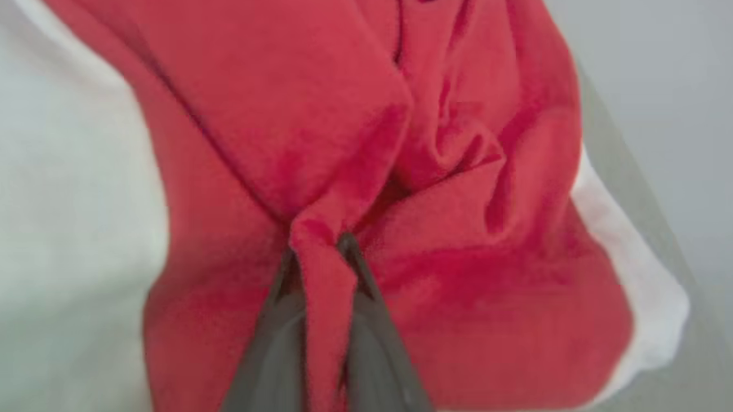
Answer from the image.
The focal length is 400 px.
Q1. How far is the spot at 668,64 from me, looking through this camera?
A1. 36 centimetres

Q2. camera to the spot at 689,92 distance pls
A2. 36 centimetres

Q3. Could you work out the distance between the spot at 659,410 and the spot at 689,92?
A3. 27 centimetres

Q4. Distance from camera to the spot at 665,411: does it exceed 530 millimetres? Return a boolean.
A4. false

